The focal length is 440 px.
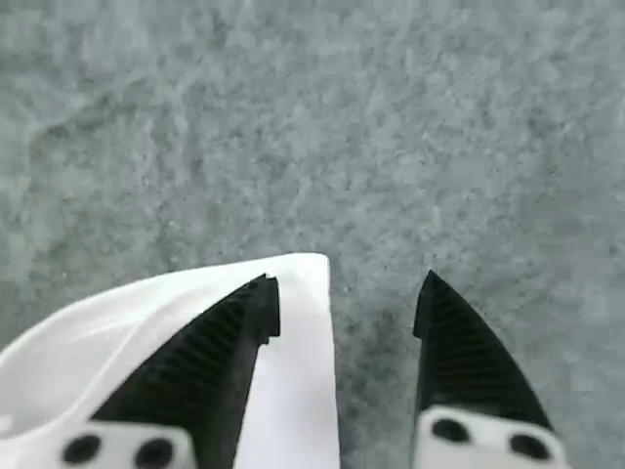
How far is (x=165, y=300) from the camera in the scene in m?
0.132

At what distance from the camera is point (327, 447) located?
0.156m

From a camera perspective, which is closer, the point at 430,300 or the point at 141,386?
the point at 141,386

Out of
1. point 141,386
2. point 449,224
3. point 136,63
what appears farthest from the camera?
point 449,224

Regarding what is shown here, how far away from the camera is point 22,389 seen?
0.133m

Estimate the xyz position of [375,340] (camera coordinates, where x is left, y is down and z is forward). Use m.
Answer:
(-0.023, 0.037, 0.147)

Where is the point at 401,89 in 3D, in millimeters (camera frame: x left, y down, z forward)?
(-27, -40, 127)

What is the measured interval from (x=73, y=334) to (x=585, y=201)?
163 millimetres

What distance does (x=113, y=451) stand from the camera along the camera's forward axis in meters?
0.072

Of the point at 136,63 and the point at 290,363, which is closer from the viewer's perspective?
the point at 136,63

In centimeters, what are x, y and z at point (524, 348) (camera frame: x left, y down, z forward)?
(-7.5, 4.2, 15.4)

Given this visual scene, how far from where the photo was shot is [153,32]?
4.61 inches

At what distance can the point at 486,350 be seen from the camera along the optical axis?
0.099m

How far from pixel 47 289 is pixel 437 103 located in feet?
0.417

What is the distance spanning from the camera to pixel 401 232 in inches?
5.44

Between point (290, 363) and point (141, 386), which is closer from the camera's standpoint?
point (141, 386)

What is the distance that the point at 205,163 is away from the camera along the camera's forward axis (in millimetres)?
127

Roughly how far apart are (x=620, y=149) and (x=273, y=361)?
0.418 feet

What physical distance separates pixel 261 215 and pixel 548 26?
0.324ft

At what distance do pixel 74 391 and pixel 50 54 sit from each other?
9.6 centimetres

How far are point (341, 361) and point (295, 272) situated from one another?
36mm

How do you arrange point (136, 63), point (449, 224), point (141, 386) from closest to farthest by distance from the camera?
1. point (141, 386)
2. point (136, 63)
3. point (449, 224)

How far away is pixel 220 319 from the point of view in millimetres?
111
